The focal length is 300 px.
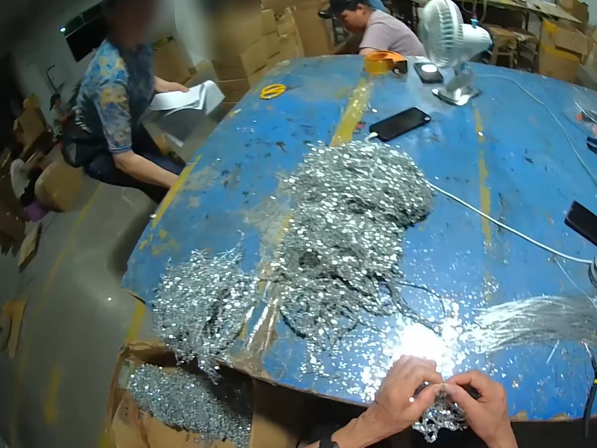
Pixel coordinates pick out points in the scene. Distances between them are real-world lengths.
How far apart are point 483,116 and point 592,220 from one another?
43.0cm

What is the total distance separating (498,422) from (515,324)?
0.182 metres

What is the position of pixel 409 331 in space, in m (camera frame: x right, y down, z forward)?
(0.170, 0.171, 0.431)

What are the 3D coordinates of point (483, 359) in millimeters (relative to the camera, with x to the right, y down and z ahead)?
(275, 209, 363)

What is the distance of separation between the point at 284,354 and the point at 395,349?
179 millimetres

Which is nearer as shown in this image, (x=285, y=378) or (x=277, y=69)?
(x=285, y=378)

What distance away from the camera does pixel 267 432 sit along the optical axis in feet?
2.482

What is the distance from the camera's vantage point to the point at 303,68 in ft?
3.857

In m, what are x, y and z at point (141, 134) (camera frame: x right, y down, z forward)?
(-0.704, -0.390, 1.157)

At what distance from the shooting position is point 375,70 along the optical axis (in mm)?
972

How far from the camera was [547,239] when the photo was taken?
0.440m

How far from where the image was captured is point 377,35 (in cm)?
119.4

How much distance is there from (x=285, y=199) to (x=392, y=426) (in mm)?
506

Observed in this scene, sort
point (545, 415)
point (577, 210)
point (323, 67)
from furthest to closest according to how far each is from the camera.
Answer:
point (323, 67) → point (577, 210) → point (545, 415)

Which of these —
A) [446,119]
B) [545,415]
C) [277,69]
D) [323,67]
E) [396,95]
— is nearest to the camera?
[545,415]

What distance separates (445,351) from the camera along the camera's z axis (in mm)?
394

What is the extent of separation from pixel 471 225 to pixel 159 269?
2.258 feet

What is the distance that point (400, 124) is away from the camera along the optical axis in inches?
29.64

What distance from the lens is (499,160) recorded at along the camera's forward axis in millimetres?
602

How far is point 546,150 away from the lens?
581mm

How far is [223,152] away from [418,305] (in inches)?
27.25

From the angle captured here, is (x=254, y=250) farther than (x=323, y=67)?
No

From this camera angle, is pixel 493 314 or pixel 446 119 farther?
pixel 446 119
